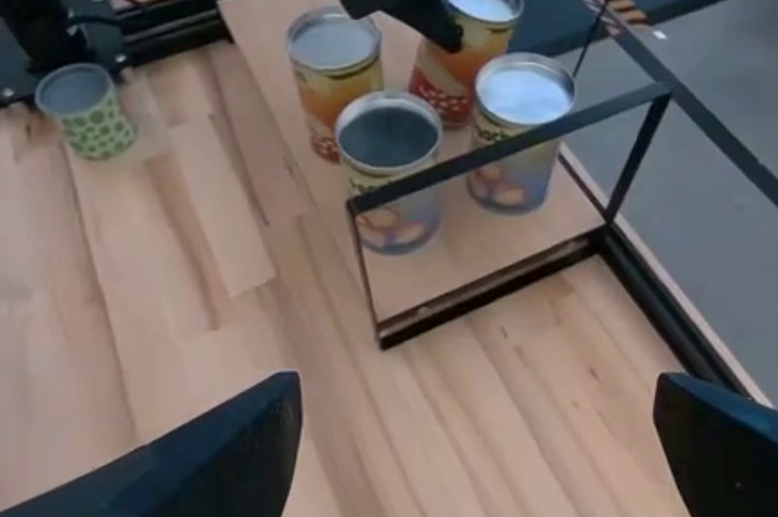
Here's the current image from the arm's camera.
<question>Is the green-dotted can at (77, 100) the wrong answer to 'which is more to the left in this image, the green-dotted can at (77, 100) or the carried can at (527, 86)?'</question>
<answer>No.</answer>
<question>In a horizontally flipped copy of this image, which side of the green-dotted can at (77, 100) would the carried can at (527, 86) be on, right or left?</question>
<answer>Left.</answer>
